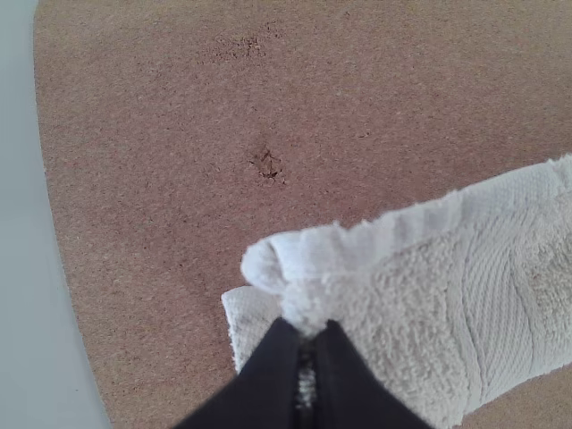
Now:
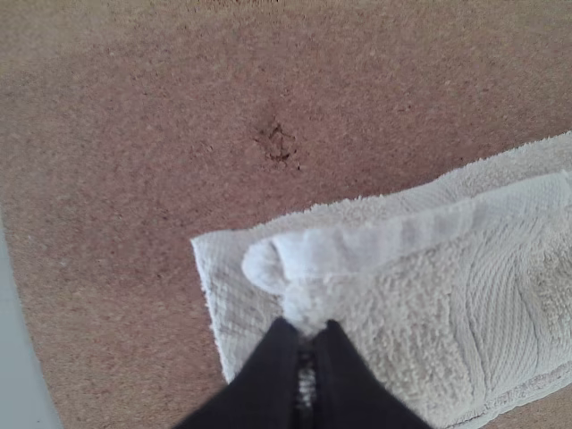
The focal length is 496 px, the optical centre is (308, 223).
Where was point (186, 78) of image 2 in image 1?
[198, 116]
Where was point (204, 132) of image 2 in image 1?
[213, 157]
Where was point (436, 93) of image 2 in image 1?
[389, 121]
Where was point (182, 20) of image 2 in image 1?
[193, 71]
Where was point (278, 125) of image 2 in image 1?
[268, 151]
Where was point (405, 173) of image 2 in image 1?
[365, 184]
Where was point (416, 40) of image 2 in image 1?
[373, 81]
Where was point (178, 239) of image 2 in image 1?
[195, 236]
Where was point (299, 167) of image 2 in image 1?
[284, 182]
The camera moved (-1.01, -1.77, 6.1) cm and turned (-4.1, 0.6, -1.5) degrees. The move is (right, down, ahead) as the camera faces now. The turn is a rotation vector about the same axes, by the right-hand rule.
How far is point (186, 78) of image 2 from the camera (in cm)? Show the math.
Match in image 1: (198, 116)
Lens distortion: too large to triangulate
Depth ≈ 18.1 cm
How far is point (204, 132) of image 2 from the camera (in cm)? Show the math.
Match in image 1: (213, 157)
Lens distortion: small
Without the rotation = (213, 157) rotated by (4.1, -0.6, 1.5) degrees = (209, 118)
Parallax in y = 118 − 132 = -14 px
Pixels from centre = 118 − 223 = -105 px
Depth = (focal length × move down − pixels from centre × move ahead) / parallax = (496 × (-1.77) − (-105) × 6.1) / (-14) = (-877.92 − (-640.5)) / (-14) = -237.42 / (-14) = 17.0 cm
